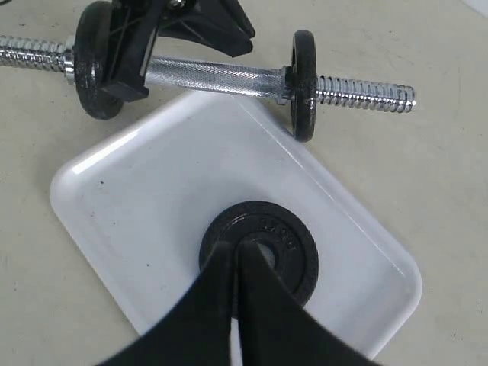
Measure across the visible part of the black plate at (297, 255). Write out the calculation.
Actual span ≈ 9.0 cm
Edges: (208, 227), (318, 265)
Span in the image = sqrt((318 - 208)^2 + (265 - 227)^2) = 116 px
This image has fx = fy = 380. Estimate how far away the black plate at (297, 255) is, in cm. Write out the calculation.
Depth = focal length * actual span / span in the image = 380 * 9.0 / 116 = 29.5 cm
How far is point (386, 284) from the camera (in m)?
0.297
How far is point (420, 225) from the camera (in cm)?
32.3
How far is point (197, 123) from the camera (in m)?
0.342
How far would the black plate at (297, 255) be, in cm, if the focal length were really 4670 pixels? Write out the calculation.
Depth = focal length * actual span / span in the image = 4670 * 9.0 / 116 = 362.3 cm
